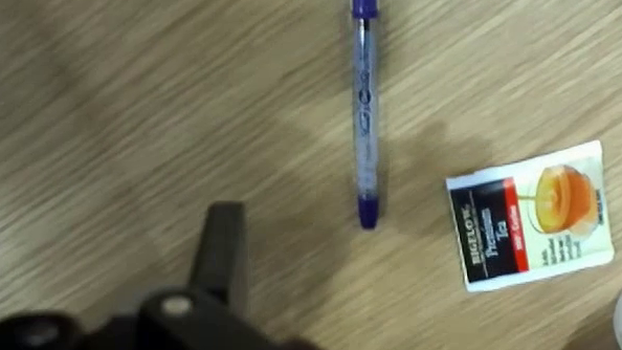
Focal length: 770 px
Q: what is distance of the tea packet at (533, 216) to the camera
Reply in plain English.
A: It's about 32 cm away.
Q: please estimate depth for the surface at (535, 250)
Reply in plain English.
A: Somewhere near 33 cm.
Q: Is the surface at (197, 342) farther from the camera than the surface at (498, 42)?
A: No.
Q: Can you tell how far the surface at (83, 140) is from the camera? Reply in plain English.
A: I'd estimate 30 cm.
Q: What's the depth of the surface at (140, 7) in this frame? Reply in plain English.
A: Estimated at 28 cm.
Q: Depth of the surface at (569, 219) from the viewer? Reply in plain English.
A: Around 32 cm.
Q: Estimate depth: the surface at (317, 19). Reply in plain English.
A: Its depth is about 28 cm.
